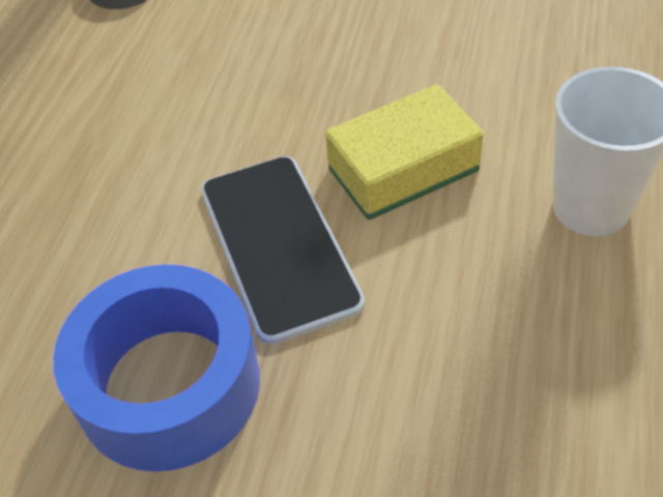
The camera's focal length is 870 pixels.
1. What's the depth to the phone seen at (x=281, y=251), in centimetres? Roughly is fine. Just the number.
57
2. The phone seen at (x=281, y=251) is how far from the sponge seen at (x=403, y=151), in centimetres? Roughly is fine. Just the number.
10
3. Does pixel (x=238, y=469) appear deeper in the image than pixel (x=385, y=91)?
no
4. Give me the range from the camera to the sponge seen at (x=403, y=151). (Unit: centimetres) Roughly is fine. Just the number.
58
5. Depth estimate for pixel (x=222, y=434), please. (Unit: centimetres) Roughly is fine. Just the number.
48
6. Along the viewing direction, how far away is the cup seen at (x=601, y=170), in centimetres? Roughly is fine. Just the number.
51
